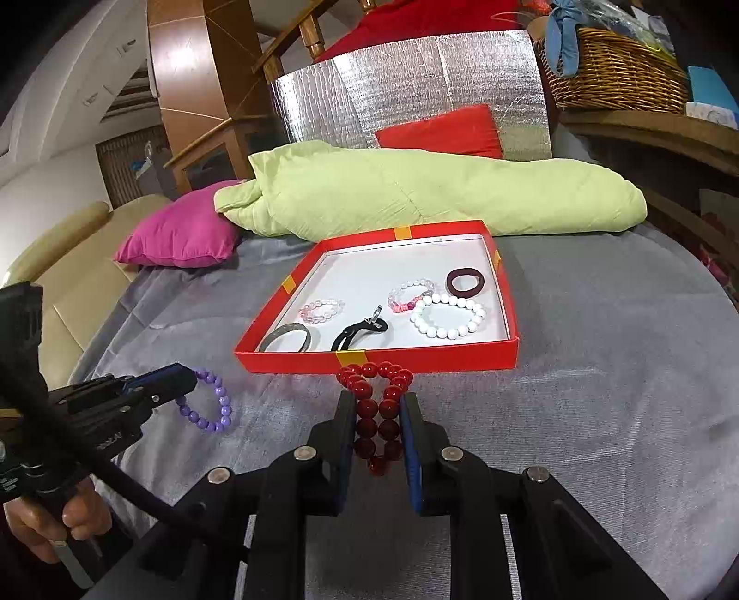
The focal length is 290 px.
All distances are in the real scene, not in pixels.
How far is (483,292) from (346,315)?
15.1 cm

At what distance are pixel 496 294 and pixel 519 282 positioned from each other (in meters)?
0.05

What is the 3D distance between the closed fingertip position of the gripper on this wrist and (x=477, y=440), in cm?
8.5

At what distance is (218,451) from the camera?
0.20 m

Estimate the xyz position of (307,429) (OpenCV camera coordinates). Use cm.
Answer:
(-5.2, 8.1, 20.6)

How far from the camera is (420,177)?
41.1 centimetres

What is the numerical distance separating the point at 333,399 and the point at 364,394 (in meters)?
0.10

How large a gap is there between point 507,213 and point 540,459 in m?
0.36

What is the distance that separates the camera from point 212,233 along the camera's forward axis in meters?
0.56

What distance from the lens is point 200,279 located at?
630 mm

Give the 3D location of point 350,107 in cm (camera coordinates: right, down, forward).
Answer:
(-8.7, -79.9, 81.5)

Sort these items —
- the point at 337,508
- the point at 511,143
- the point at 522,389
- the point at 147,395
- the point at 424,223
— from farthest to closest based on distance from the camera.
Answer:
the point at 511,143, the point at 424,223, the point at 522,389, the point at 147,395, the point at 337,508

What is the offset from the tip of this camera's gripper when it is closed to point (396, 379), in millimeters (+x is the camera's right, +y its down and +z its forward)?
(10, -10, 7)

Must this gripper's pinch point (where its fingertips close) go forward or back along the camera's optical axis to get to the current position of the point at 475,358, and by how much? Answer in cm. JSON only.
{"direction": "forward", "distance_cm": 7.2}

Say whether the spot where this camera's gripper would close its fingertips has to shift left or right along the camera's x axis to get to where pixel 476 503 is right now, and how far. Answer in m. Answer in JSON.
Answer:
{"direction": "right", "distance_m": 0.024}

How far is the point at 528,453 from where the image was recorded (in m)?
0.15

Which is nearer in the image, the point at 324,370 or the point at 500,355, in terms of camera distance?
the point at 500,355

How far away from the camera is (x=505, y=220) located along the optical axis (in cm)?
37.9

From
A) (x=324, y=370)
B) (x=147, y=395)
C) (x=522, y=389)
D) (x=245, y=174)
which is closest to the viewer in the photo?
(x=147, y=395)

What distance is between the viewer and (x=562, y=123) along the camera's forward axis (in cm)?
63.8

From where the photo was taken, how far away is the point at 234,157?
32.03 inches

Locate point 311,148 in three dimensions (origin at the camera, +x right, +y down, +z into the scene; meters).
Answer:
(-0.152, -0.423, 0.574)

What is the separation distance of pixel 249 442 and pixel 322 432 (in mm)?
155

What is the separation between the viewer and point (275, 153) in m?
0.54

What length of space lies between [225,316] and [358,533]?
382 millimetres

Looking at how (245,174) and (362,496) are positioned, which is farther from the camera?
(245,174)

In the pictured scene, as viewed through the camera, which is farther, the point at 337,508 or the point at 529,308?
the point at 529,308
